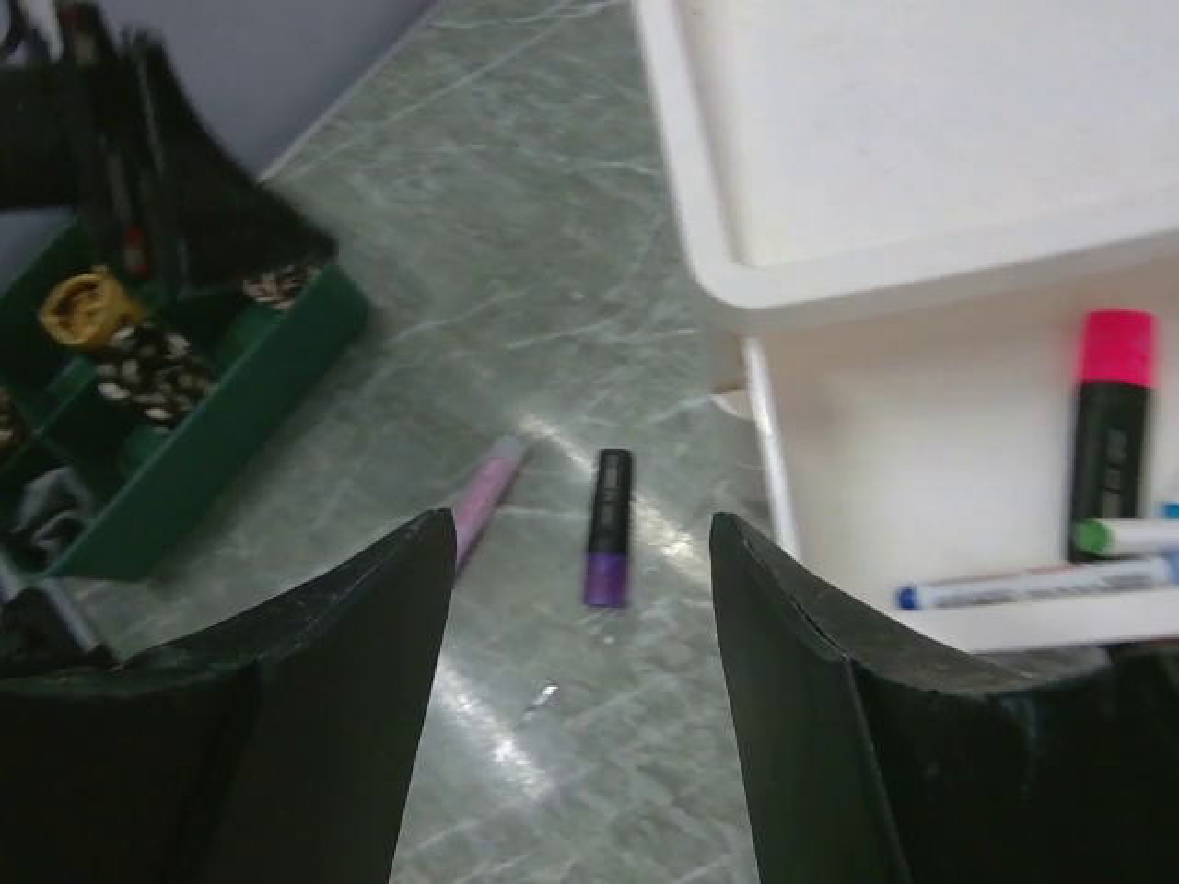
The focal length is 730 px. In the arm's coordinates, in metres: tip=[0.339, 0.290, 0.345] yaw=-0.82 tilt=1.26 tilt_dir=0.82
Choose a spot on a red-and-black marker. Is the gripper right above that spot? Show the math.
Red-and-black marker: pixel (1115, 372)
Spot straight below the gripper: (709, 658)
Error right in the image ≈ 0.181 m
Error up in the image ≈ 0.091 m
Image right, in the arm's axes = (cos(yaw), sin(yaw)) = (cos(-0.82), sin(-0.82)) = (0.682, -0.731)
Image up, in the arm's axes = (-sin(yaw), cos(yaw)) = (0.731, 0.682)
Move = error right × image right + error up × image up = 0.181 × (0.682, -0.731) + 0.091 × (0.731, 0.682) = (0.190, -0.070) m
New position = tip + move = (0.339, 0.290) + (0.190, -0.070) = (0.529, 0.220) m
Length of the move = √(0.190² + (-0.070)²) = 0.202 m
Lined up (within 0.02 m)? 0.202 ≥ 0.02, so no
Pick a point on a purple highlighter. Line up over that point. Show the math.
Purple highlighter: pixel (608, 553)
Spot straight below the gripper: (709, 658)
Error right in the image ≈ -0.060 m
Error up in the image ≈ 0.064 m
Image right, in the arm's axes = (cos(yaw), sin(yaw)) = (cos(-0.82), sin(-0.82)) = (0.682, -0.731)
Image up, in the arm's axes = (-sin(yaw), cos(yaw)) = (0.731, 0.682)
Move = error right × image right + error up × image up = -0.060 × (0.682, -0.731) + 0.064 × (0.731, 0.682) = (0.006, 0.088) m
New position = tip + move = (0.339, 0.290) + (0.006, 0.088) = (0.345, 0.378) m
Length of the move = √(0.006² + 0.088²) = 0.088 m
Lined up before moving (within 0.02 m)? 0.088 ≥ 0.02, so no
